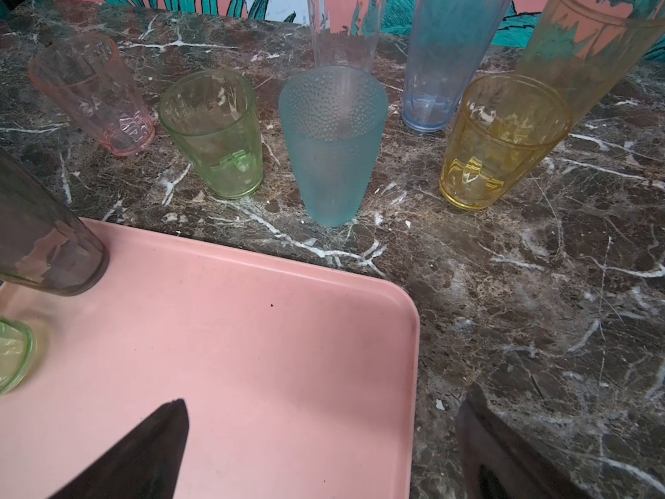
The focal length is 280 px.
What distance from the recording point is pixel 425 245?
28.5cm

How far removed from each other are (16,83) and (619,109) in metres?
0.834

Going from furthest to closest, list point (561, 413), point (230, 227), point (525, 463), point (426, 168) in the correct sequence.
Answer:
point (426, 168) → point (230, 227) → point (561, 413) → point (525, 463)

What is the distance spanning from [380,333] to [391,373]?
0.031 m

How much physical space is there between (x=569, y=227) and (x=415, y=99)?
20.2 centimetres

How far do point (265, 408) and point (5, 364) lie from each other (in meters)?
0.224

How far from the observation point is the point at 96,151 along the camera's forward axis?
0.343 metres

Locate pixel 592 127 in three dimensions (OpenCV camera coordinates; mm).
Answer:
(312, -138, 359)

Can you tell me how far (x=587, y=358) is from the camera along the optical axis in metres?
0.238

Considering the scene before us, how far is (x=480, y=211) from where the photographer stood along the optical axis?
0.995 ft

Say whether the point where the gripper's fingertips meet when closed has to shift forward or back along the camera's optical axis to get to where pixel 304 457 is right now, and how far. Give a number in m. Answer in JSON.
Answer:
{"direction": "forward", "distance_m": 0.108}

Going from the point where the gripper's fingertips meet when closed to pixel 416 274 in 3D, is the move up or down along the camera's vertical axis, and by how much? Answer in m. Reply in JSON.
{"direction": "up", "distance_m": 0.030}

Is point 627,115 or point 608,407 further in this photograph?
point 627,115

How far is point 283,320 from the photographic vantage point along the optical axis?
0.246 metres

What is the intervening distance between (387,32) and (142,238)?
1.502ft

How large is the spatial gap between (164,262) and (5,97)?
0.397 m

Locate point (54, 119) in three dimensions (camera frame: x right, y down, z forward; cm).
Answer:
(-38.0, -16.6, 36.8)

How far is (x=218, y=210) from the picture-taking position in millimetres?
303

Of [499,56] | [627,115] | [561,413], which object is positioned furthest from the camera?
[499,56]

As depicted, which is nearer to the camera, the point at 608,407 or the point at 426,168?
the point at 608,407

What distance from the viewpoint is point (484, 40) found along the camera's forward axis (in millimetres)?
272

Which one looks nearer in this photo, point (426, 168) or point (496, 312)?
point (496, 312)

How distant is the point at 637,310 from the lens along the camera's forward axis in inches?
10.13

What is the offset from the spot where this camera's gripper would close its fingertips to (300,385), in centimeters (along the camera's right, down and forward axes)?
(-2.1, 5.0, 13.0)

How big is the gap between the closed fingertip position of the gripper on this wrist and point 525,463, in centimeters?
5.7

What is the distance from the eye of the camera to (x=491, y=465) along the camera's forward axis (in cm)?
7.3

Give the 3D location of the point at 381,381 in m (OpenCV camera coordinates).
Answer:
(0.039, 0.099, 0.225)
